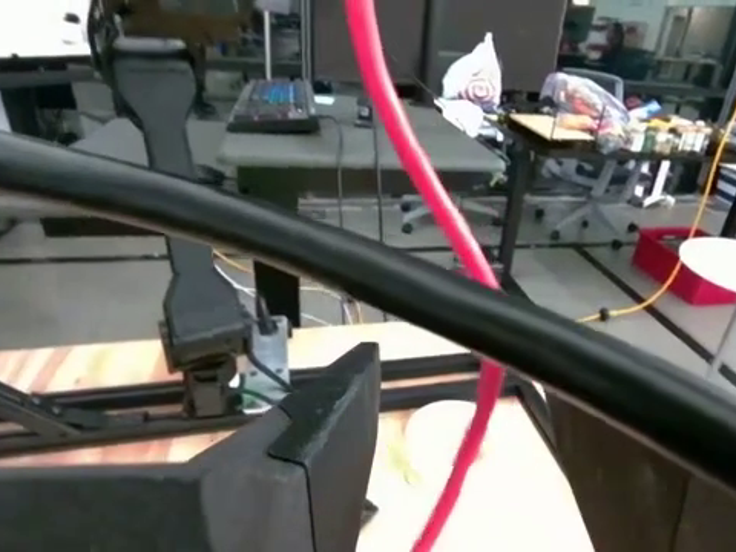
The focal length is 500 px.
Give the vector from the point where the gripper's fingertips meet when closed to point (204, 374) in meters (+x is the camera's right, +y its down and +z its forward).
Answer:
(-0.189, 0.084, 0.424)

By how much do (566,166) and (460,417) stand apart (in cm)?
287.4

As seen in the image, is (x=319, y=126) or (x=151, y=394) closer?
(x=151, y=394)

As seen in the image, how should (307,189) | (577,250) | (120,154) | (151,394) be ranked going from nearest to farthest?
(151,394)
(307,189)
(120,154)
(577,250)

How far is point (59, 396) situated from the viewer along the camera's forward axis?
1.933 feet

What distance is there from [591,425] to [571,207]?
141.39 inches

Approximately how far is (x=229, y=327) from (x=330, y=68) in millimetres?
3003

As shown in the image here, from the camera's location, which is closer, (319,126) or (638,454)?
(638,454)

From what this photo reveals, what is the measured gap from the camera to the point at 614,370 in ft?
0.153

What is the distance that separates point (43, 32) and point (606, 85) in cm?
280.2

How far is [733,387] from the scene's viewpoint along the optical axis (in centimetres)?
181.1

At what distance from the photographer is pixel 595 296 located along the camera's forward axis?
7.985 feet

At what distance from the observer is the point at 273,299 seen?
0.856m

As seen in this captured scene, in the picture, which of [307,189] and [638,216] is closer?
[307,189]

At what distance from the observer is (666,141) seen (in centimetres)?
195.3

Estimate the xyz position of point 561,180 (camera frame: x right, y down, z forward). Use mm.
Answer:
(1345, -663, 3301)

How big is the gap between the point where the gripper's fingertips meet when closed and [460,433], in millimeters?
466

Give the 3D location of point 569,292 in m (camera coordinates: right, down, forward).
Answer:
(1.052, 0.084, 2.479)

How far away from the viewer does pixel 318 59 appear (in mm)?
3142

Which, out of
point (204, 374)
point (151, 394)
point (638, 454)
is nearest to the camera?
point (638, 454)

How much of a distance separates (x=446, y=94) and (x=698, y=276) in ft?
5.528

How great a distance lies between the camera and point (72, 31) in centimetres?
259.1

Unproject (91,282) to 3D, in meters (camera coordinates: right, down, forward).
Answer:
(-1.271, 0.032, 2.423)

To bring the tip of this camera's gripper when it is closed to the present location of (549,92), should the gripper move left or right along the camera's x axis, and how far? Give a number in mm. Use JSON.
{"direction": "right", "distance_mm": 845}

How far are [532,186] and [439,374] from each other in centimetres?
322.2

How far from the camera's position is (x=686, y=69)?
349.5cm

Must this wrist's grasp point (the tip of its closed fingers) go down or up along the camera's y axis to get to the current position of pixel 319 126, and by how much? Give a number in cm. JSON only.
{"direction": "up", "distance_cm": 28.5}
